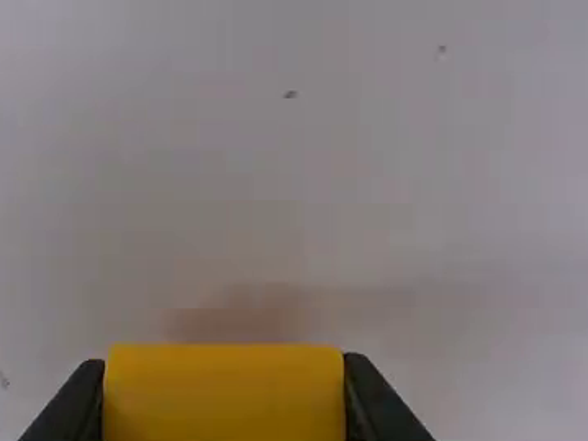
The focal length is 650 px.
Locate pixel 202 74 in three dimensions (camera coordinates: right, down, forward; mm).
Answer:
(-13, -20, 88)

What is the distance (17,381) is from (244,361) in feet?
0.15

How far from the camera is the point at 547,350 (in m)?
0.12

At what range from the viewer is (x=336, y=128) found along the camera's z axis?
3.69 inches

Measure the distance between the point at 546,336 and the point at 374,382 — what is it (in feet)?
0.15

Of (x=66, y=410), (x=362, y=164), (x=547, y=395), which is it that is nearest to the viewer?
(x=66, y=410)

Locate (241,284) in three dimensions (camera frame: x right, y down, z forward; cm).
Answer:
(-0.9, 1.0, 10.5)

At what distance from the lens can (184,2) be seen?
0.272 ft

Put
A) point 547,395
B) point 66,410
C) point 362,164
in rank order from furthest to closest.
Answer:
point 547,395 > point 362,164 > point 66,410

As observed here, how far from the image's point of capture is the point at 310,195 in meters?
0.10

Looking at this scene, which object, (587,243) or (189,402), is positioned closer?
(189,402)

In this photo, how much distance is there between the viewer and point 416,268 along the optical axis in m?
0.11

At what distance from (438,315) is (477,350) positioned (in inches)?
0.41

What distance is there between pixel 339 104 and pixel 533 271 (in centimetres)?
4.3

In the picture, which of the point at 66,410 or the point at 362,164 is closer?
the point at 66,410

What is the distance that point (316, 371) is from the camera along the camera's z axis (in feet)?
0.29

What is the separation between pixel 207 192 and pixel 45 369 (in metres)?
0.04

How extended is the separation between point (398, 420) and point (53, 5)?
0.07 meters

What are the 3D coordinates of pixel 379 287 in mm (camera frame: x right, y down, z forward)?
(13, 11, 107)

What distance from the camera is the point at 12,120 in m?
0.09

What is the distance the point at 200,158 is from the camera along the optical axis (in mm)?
94

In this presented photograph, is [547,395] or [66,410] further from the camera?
[547,395]

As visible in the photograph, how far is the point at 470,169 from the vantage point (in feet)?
0.33
